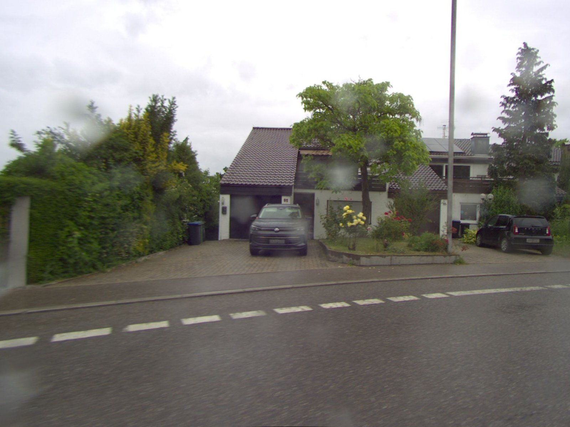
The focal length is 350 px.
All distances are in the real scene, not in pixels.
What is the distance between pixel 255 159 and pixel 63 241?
12.9 meters

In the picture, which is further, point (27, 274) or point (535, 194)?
point (535, 194)

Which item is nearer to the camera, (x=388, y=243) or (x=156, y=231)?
(x=388, y=243)

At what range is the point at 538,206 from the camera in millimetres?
18749

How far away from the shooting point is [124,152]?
972 centimetres

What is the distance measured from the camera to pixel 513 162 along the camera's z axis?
19642mm

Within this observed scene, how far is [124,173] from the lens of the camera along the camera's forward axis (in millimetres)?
9869

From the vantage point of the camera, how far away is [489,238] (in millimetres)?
14233

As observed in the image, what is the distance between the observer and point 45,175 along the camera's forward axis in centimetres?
696

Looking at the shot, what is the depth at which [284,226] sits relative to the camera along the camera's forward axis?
10.6 metres

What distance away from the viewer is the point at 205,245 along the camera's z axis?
12.9 m

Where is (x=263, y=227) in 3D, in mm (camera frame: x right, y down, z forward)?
(-640, 415, 10606)

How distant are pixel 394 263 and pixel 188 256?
571 centimetres

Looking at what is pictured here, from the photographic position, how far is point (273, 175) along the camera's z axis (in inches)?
678

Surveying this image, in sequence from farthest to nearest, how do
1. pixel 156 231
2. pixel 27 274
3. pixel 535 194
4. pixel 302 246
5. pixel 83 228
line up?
pixel 535 194, pixel 156 231, pixel 302 246, pixel 83 228, pixel 27 274

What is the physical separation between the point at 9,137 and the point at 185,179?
28.8 feet

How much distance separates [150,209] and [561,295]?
35.6 feet

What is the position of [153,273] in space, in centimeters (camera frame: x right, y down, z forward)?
(-275, 120, 737)

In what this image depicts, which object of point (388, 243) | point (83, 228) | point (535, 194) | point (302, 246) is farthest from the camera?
point (535, 194)

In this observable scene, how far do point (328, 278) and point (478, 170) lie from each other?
72.8ft

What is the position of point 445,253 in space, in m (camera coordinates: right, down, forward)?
(4.73, 1.14, 10.22)

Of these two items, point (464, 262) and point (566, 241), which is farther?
point (566, 241)

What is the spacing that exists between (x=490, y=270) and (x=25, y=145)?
1067 cm
